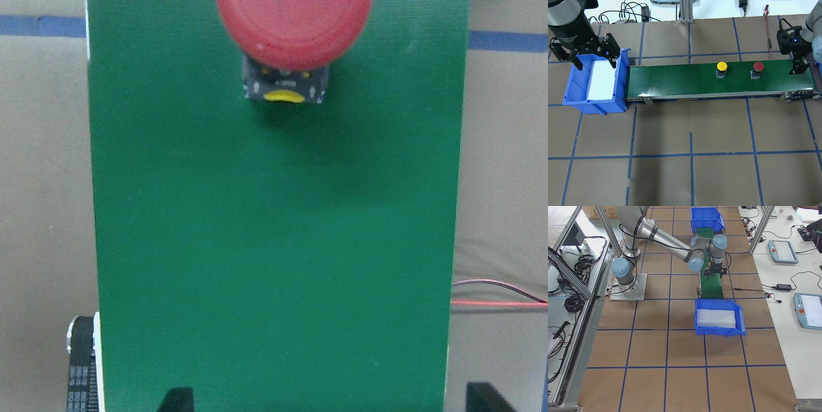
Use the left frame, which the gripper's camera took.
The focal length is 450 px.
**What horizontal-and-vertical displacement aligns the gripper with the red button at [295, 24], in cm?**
left by 1.1 centimetres, up by 11.7 centimetres

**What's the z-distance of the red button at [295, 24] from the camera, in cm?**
11.9 centimetres

